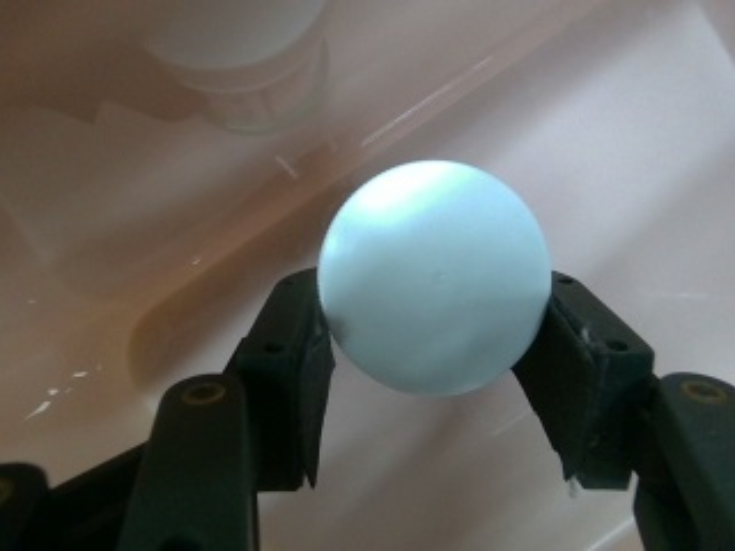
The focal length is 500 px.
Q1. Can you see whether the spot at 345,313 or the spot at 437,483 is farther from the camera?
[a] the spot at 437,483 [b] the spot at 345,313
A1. a

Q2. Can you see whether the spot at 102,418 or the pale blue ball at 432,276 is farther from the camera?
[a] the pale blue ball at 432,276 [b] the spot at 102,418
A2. b

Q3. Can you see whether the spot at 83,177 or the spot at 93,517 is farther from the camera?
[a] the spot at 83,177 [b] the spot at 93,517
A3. a

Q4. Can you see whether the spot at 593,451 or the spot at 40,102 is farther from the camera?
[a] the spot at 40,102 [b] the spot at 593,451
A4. a

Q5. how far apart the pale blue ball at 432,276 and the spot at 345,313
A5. 16 millimetres

